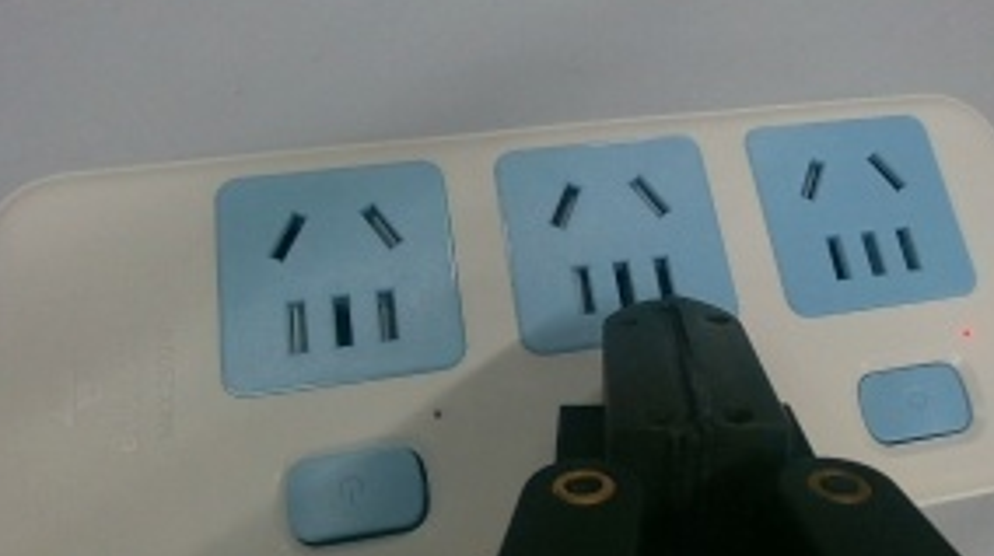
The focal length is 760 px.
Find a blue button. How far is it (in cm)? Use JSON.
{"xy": [911, 396], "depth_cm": 11.8}
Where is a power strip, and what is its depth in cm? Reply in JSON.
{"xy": [288, 337], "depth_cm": 10.9}
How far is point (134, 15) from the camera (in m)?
0.157
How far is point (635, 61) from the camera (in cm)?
16.8
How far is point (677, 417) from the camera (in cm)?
7.8
